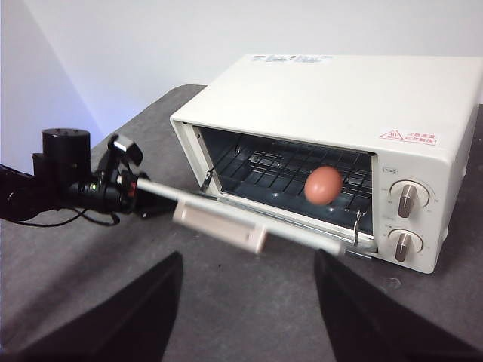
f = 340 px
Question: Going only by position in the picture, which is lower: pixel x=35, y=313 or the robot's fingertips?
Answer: pixel x=35, y=313

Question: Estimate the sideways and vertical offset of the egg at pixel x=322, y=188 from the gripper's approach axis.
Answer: right: 0.097 m, then down: 0.097 m

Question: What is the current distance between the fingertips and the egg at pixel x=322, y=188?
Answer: 0.331 m

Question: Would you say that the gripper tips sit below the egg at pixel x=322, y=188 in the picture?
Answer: yes

